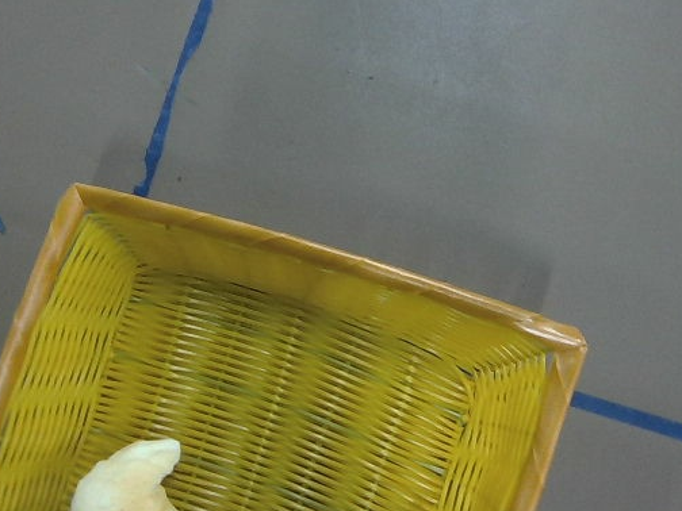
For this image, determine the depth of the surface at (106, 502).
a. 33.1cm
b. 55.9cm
a
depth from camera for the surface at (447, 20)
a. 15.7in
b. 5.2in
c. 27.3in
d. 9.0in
a
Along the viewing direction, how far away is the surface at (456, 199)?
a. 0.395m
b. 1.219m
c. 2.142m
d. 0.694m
a
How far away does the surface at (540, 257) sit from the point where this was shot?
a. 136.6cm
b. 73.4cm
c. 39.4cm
c
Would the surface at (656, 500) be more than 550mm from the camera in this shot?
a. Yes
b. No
b
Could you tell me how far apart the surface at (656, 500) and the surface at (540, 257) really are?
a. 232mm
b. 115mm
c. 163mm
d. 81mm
c
